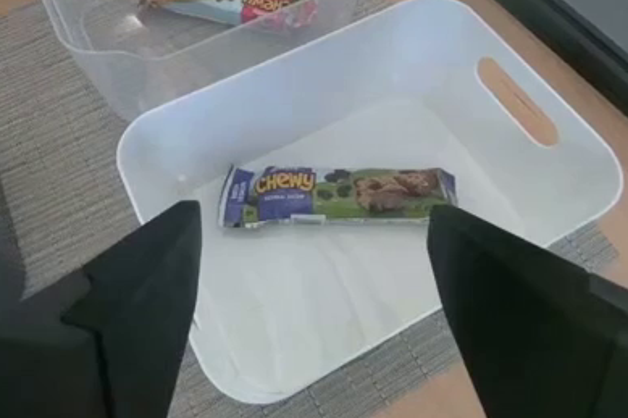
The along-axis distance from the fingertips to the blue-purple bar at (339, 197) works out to 16 centimetres.
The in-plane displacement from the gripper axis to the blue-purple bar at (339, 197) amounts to 3 centimetres right and 7 centimetres down.
